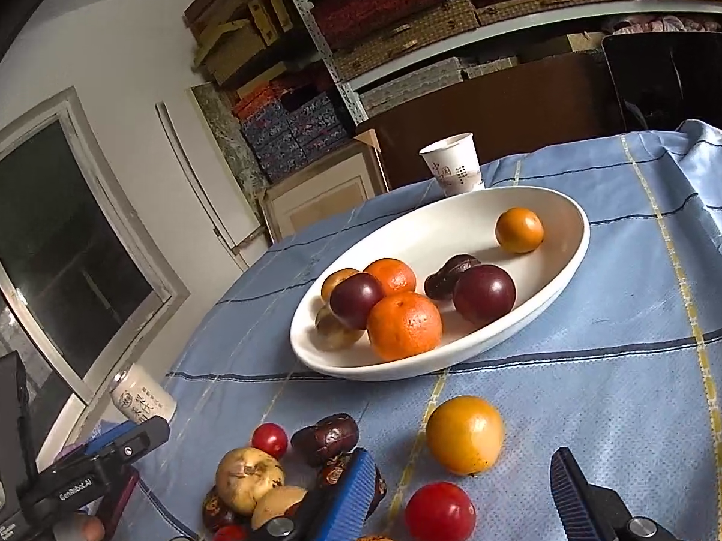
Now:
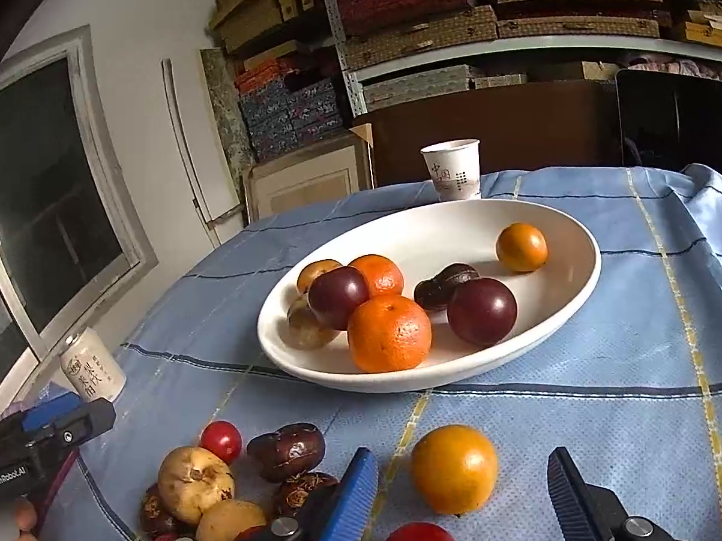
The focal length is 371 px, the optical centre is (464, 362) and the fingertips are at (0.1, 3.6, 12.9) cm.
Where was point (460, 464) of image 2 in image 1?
[467, 430]
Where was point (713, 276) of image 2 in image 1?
[705, 230]
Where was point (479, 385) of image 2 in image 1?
[489, 361]
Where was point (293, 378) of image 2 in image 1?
[326, 377]
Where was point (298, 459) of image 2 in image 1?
[334, 443]
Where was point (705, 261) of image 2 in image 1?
[697, 216]
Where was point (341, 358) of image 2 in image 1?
[366, 354]
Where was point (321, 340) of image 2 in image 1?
[348, 341]
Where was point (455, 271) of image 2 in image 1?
[457, 262]
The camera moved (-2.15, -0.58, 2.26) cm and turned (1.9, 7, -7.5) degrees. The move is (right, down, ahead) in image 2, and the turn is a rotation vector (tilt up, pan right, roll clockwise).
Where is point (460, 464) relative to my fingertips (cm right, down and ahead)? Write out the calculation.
Match in image 1: (467, 430)
Lens distortion: small
With the camera's turn undone = (467, 430) rotated by (-1.9, -7, 7.5) degrees = (412, 440)
Shift in x = 412 − 460 = -48 px
Pixels from centre = 412 − 464 = -52 px
Depth = (focal length × move right − pixels from centre × move ahead) ÷ shift = (371 × (-2.15) − (-52) × 2.26) ÷ (-48) = (-797.65 − (-117.52)) ÷ (-48) = -680.13 ÷ (-48) = 14.2 cm
Right of the camera = (x − centre x) × depth ÷ focal length = (460 − 464) × 14.2 ÷ 371 = -0.2 cm
Down from the camera = (y − centre y) × depth ÷ focal length = (464 − 362) × 14.2 ÷ 371 = 3.9 cm
From the fingertips = (right, down, depth) − fingertips = (-0.2, 3.9, 14.2) − (0.1, 3.6, 12.9) = (-0.3, 0.3, 1.3) cm
Between the fingers? maybe
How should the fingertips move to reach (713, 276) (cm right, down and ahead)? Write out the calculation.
Match in image 1: (705, 230)
Lens distortion: significant, but it mostly cancels in the depth
With the camera's turn undone = (705, 230) rotated by (-1.9, -7, 7.5) degrees = (656, 279)
Shift in x = 656 − 713 = -57 px
Pixels from centre = 656 − 464 = 192 px
Depth = (focal length × move right − pixels from centre × move ahead) ÷ shift = (371 × (-2.15) − 192 × 2.26) ÷ (-57) = (-797.65 − 433.92) ÷ (-57) = -1231.57 ÷ (-57) = 21.6 cm
Right of the camera ≈ 17.9 cm
Down from the camera ≈ -6.1 cm
From the fingertips = (right, down, depth) − fingertips = (17.9, -6.1, 21.6) − (0.1, 3.6, 12.9) = (17.8, -9.7, 8.7) cm
Between the fingers? no
